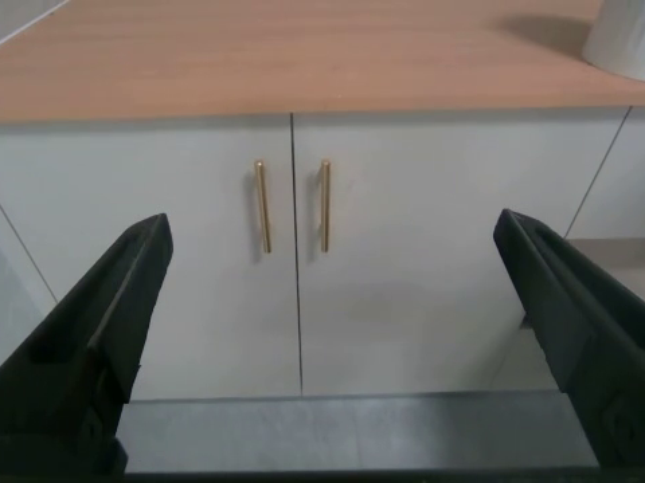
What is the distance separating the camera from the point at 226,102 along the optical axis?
0.491 metres

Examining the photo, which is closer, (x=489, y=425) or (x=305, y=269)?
(x=305, y=269)

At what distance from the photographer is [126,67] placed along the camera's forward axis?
0.565 m

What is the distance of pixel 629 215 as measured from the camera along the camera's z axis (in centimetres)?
68.6

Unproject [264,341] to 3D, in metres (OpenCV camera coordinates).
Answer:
(-0.114, 0.190, 0.830)

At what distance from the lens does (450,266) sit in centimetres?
72.9

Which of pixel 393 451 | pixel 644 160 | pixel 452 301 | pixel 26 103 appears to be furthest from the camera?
pixel 393 451

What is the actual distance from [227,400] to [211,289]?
50.1 cm

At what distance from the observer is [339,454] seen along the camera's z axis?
1.016 metres

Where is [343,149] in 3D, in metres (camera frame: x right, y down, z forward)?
(0.024, -0.115, 0.557)

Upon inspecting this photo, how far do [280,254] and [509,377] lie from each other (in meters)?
0.655

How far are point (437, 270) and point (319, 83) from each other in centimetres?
36.4

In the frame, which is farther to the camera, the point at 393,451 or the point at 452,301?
the point at 393,451

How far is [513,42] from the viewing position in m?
0.699

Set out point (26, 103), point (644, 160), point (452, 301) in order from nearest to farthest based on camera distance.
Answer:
point (26, 103) → point (644, 160) → point (452, 301)

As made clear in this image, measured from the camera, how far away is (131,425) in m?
1.031

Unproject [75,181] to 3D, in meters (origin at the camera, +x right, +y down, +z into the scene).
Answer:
(-0.317, -0.077, 0.549)

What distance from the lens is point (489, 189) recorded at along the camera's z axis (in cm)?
62.4

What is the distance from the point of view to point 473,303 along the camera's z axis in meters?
0.802

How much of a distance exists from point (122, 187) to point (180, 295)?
0.740 feet

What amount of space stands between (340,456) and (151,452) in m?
0.440

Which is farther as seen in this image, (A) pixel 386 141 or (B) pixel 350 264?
(B) pixel 350 264

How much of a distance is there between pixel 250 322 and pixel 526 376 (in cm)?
64.7
